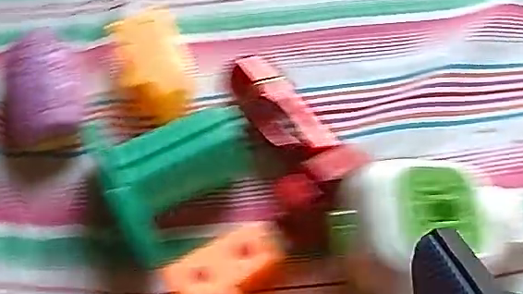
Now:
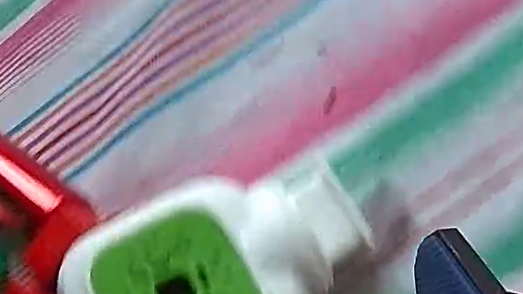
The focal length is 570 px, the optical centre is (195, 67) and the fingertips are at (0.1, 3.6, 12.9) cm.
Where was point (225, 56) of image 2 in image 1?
[459, 118]
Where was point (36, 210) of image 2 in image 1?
[315, 143]
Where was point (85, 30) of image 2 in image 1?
[362, 57]
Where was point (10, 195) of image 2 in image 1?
[296, 125]
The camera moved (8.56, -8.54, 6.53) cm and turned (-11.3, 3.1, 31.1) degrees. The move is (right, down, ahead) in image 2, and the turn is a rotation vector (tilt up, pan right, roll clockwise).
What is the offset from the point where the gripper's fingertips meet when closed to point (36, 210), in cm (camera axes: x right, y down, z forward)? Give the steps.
Match in image 1: (315, 143)
Lens distortion: significant, but it mostly cancels in the depth
Corrected for the turn = (315, 143) rotated by (11.3, -3.1, -31.1) degrees = (277, -29)
Parallax in x = 277 − 36 = 241 px
Pixels from centre = 277 − 195 = 82 px
Depth = (focal length × move right − pixels from centre × move ahead) / parallax = (570 × 8.56 − 82 × 6.53) / 241 = (4879.2 − 535.46) / 241 = 4343.74 / 241 = 18.0 cm
Right of the camera ≈ -5.3 cm
Down from the camera ≈ 4.7 cm
Offset = (right, down, depth) − fingertips = (-5.3, 4.7, 18.0) − (0.1, 3.6, 12.9) = (-5.4, 1.1, 5.1) cm
Would the fingertips close on that exact spot? no
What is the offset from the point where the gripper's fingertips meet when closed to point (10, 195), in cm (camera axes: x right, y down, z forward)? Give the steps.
Match in image 1: (296, 125)
Lens distortion: significant, but it mostly cancels in the depth
Corrected for the turn = (296, 125) rotated by (11.3, -3.1, -31.1) degrees = (252, -35)
Parallax in x = 252 − 10 = 242 px
Pixels from centre = 252 − 195 = 57 px
Depth = (focal length × move right − pixels from centre × move ahead) / parallax = (570 × 8.56 − 57 × 6.53) / 242 = (4879.2 − 372.21) / 242 = 4506.99 / 242 = 18.6 cm
Right of the camera ≈ -6.4 cm
Down from the camera ≈ 4.4 cm
Offset = (right, down, depth) − fingertips = (-6.4, 4.4, 18.6) − (0.1, 3.6, 12.9) = (-6.5, 0.8, 5.7) cm
Would the fingertips close on that exact spot? no
